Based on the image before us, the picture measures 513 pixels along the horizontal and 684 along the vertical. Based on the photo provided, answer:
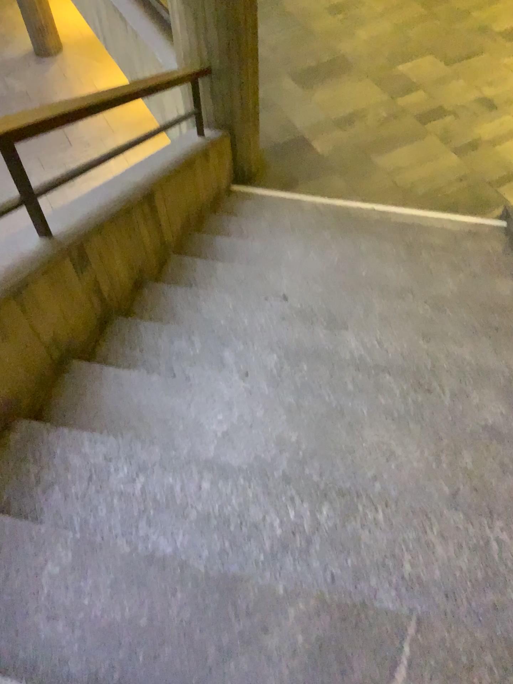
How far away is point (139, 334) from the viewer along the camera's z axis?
238cm

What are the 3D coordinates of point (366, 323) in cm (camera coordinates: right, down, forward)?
(51, -5, 262)

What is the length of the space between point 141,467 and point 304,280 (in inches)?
62.5

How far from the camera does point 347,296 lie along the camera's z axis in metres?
2.85

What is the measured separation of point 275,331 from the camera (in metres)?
2.48

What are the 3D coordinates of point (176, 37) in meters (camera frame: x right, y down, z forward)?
(-0.48, -1.82, 3.47)

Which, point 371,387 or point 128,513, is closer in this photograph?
point 128,513

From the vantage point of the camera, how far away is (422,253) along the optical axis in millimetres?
3426

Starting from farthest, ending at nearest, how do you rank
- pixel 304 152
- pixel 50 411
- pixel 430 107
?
1. pixel 430 107
2. pixel 304 152
3. pixel 50 411

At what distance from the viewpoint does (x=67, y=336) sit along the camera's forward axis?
80.0 inches

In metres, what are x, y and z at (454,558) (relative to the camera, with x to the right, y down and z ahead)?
(0.53, 0.59, 1.50)

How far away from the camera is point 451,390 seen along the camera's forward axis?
2.21 m

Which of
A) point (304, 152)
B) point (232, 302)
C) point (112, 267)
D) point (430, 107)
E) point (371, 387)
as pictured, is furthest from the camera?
point (430, 107)

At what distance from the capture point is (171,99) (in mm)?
3678

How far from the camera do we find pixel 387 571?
4.85 ft

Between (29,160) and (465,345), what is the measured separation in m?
1.98

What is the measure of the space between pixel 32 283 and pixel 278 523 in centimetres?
104

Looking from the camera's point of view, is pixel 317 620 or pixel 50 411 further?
pixel 50 411

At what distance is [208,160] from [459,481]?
2.54 meters

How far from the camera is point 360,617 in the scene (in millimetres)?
1332

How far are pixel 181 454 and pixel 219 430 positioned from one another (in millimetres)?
207

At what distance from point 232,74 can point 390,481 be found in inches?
115

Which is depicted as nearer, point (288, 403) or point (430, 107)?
point (288, 403)
